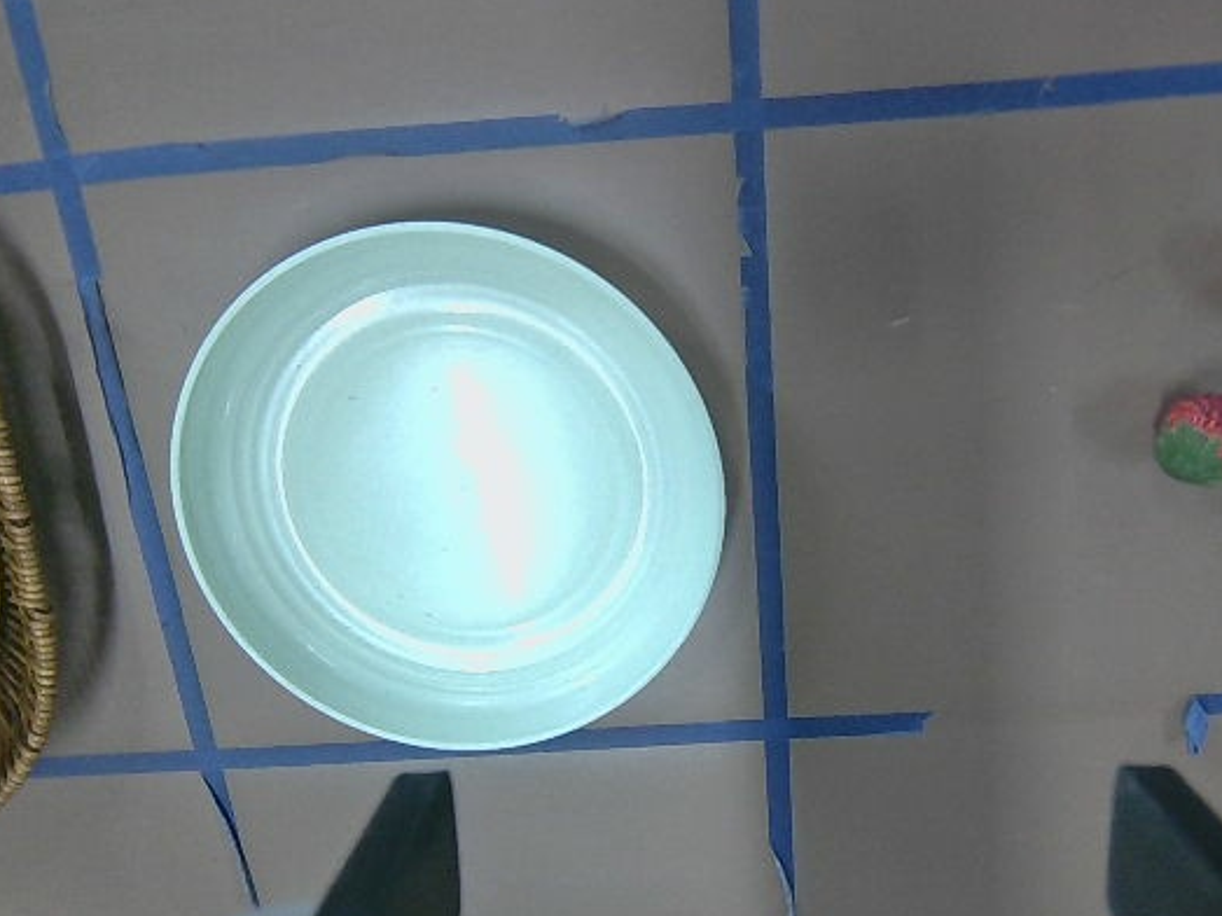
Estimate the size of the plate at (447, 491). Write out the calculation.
True size ≈ 19.6 cm
Opposite edges: (171, 486), (723, 486)
Size in pixels = 723 − 171 = 552 px
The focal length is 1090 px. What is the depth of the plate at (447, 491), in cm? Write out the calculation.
Distance = focal length × true size ÷ size in pixels = 1090 × 19.6 ÷ 552 = 38.7 cm
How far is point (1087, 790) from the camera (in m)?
0.455
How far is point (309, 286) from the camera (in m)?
0.371
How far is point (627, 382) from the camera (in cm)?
38.8
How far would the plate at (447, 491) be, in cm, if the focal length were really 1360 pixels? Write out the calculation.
Distance = focal length × true size ÷ size in pixels = 1360 × 19.6 ÷ 552 = 48.3 cm
